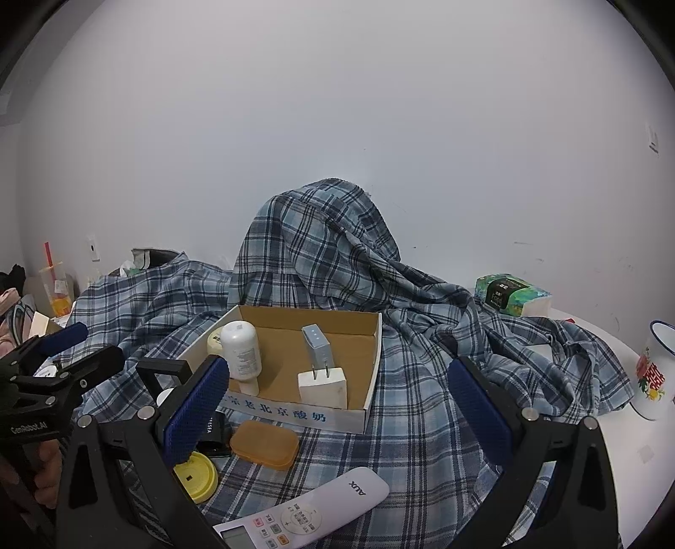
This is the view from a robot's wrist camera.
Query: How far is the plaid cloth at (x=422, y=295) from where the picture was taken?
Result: about 383 millimetres
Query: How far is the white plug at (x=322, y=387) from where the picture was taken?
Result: about 230 millimetres
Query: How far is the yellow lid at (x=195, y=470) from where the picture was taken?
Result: about 163 millimetres
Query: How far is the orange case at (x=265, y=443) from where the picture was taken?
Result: about 197 millimetres
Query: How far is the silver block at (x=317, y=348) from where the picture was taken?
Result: about 263 millimetres
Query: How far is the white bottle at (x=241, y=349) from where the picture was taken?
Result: about 241 millimetres
